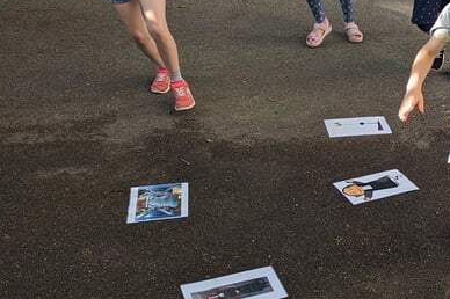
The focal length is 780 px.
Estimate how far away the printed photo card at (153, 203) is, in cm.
448.8
